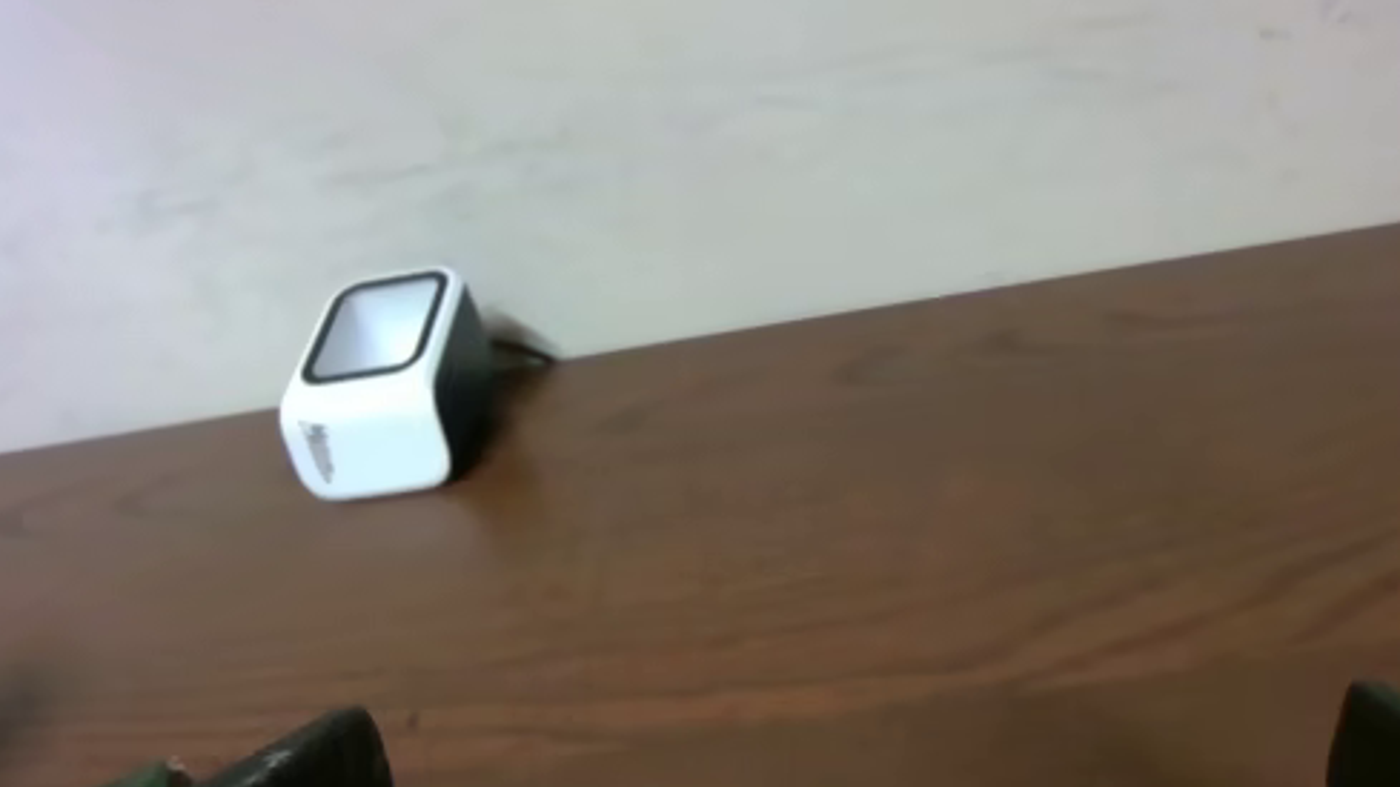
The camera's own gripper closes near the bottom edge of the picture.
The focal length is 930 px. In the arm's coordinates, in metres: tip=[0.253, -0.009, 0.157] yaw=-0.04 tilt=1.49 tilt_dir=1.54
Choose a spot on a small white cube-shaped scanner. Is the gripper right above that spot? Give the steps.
Small white cube-shaped scanner: pixel (385, 404)
Spot straight below the gripper: below the picture
Error right in the picture ≈ -0.254 m
Error up in the picture ≈ 0.355 m
Picture right, in the arm's axes = (cos(yaw), sin(yaw)) = (cos(-0.04), sin(-0.04)) = (0.999, -0.040)
Picture up, in the arm's axes = (-sin(yaw), cos(yaw)) = (0.040, 0.999)
Move = error right × picture right + error up × picture up = -0.254 × (0.999, -0.040) + 0.355 × (0.040, 0.999) = (-0.240, 0.365) m
New position = tip + move = (0.253, -0.009) + (-0.240, 0.365) = (0.013, 0.356) m
Distance to move = √((-0.240)² + 0.365²) = 0.437 m
Lined up (within 0.02 m)? 0.437 ≥ 0.02, so no
